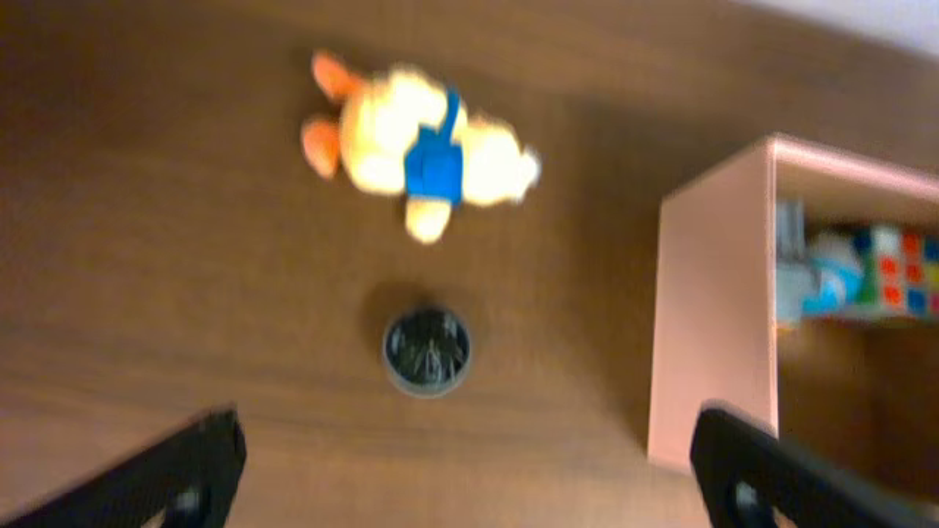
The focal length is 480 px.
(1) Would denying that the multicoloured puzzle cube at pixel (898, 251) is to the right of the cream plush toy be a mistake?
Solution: yes
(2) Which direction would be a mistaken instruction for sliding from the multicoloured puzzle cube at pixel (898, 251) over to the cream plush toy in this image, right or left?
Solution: right
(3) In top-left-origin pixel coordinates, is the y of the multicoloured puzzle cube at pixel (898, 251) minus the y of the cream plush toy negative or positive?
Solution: positive
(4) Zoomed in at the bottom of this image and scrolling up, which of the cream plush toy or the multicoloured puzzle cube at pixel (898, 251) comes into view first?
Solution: the multicoloured puzzle cube
